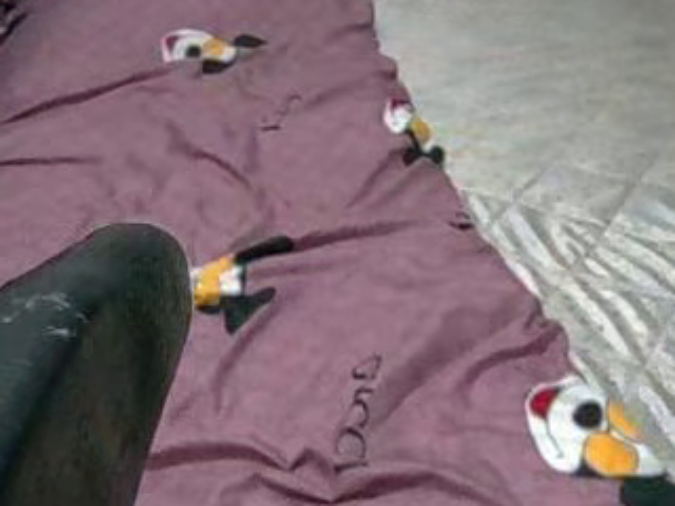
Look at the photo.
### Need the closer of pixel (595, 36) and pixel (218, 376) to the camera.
Looks like pixel (218, 376).

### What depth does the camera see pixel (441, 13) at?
127.4 cm, roughly.

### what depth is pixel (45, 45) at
I'd estimate 103.2 cm.

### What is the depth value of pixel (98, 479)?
Approximately 7.8 cm.

